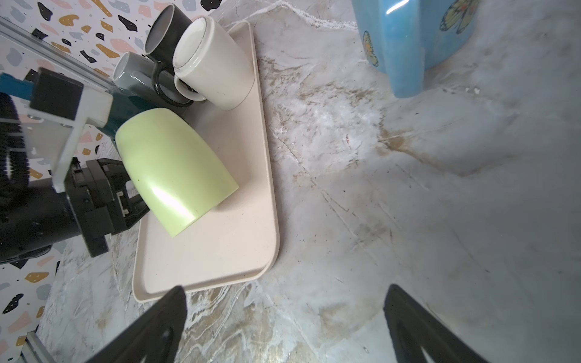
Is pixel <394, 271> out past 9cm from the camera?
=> yes
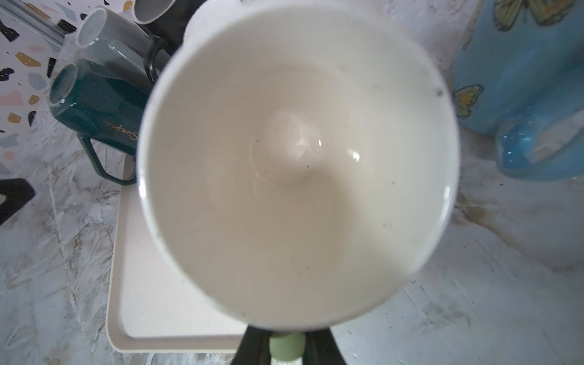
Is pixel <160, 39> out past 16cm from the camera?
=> yes
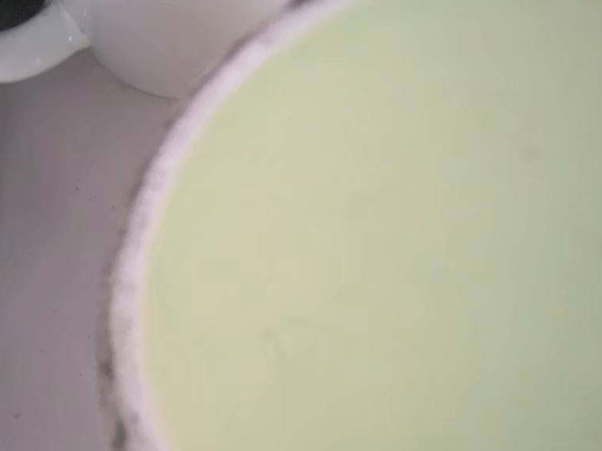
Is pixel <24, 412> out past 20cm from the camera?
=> no
